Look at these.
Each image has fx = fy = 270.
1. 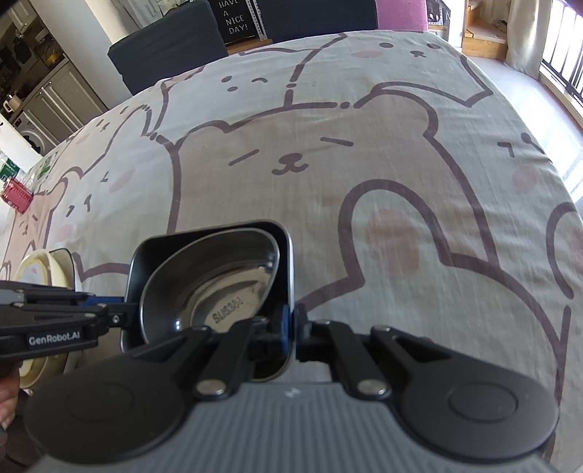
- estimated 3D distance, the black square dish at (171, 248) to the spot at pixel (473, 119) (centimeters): 34.5
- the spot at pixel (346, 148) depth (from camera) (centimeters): 25.8
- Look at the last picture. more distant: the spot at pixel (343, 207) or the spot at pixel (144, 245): spot at pixel (343, 207)
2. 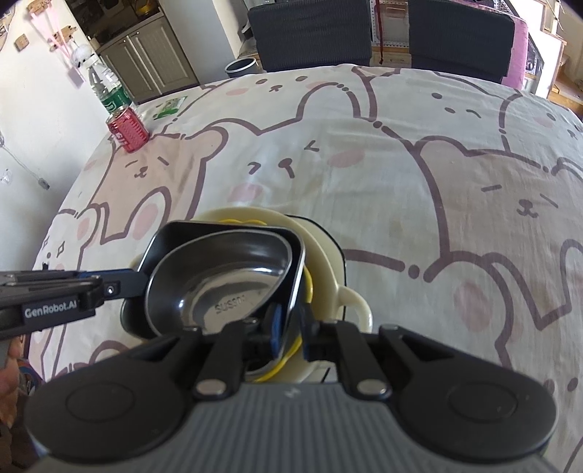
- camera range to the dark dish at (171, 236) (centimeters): 19.7
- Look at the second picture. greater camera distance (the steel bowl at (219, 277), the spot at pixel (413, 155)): spot at pixel (413, 155)
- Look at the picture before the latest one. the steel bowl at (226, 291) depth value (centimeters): 17.7
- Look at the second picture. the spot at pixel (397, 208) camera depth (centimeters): 28.7
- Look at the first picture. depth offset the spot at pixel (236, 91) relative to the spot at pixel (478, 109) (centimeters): 10.6
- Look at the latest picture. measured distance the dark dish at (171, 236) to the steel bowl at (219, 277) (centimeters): 5.3
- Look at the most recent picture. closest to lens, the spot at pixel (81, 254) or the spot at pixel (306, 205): spot at pixel (306, 205)
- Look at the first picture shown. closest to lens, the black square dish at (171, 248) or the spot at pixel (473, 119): black square dish at (171, 248)
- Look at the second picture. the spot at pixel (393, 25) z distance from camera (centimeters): 128.4
